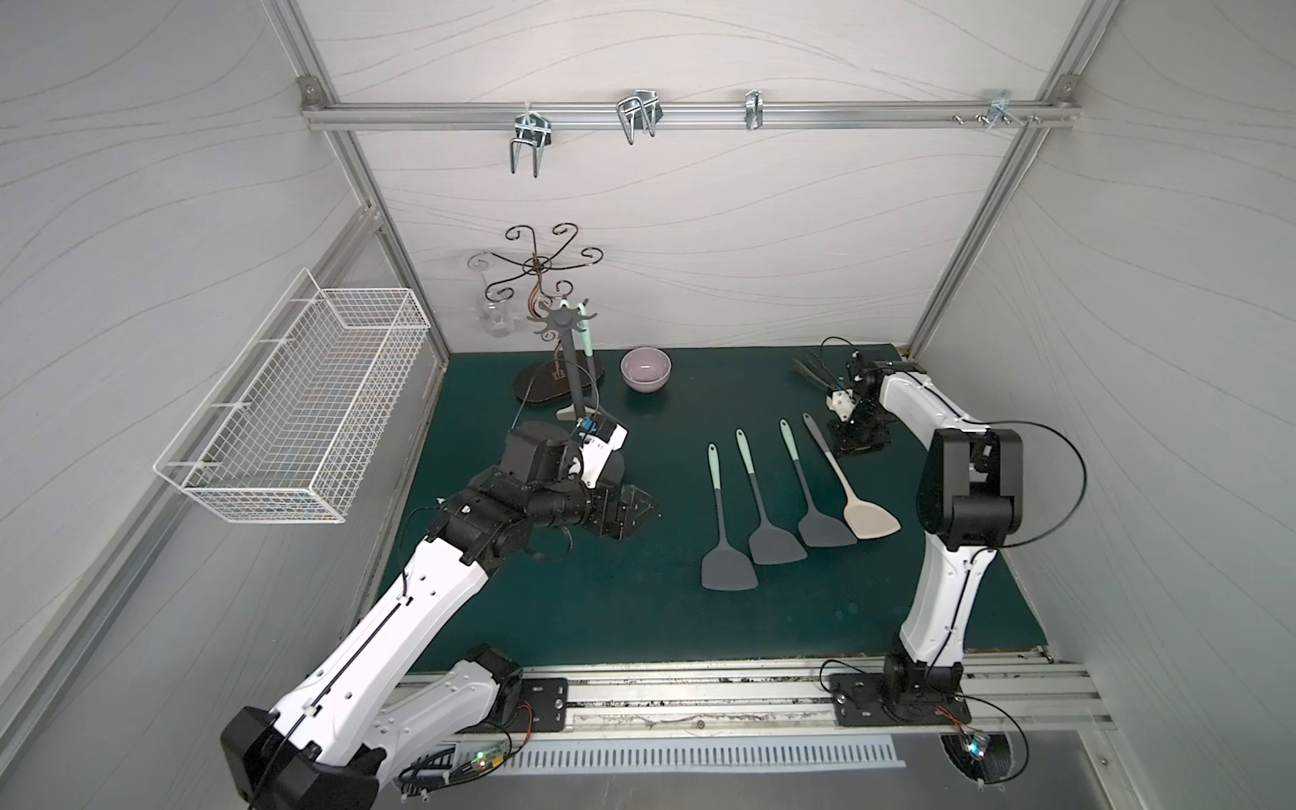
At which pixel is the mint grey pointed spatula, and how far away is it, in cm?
(583, 325), 75.7 cm
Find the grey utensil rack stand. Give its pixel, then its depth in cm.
(567, 321), 71.9 cm
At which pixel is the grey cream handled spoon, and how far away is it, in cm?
(855, 511), 95.7 cm
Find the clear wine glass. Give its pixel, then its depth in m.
(495, 313), 1.013 m
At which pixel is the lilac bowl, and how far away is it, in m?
(644, 368), 1.149 m
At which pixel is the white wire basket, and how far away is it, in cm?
(285, 429), 69.2 cm
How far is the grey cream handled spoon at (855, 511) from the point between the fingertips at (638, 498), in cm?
48.3
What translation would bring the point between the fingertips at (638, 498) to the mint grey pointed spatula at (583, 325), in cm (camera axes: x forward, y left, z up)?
4.6, 8.7, 25.5
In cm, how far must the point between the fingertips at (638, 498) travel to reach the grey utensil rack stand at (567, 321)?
27.6
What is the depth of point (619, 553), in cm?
90.2
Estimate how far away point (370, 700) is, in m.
0.41
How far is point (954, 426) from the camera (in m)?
0.60
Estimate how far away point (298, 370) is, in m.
0.73
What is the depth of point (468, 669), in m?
0.63
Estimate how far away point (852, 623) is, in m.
0.84
